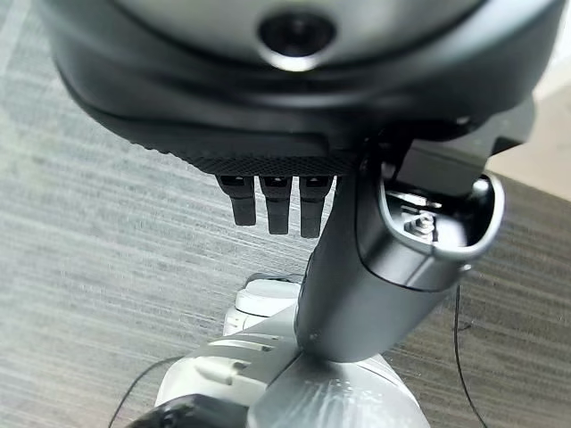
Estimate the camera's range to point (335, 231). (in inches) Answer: About 3.2 inches from the camera.
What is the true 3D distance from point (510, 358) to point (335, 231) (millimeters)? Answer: Straight line: 907 millimeters.
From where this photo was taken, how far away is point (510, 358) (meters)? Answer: 0.716 meters, roughly.
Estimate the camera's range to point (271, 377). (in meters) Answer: I'd say 0.127 meters.
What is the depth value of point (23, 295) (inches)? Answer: 23.4 inches.
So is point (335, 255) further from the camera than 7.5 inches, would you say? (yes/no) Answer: no
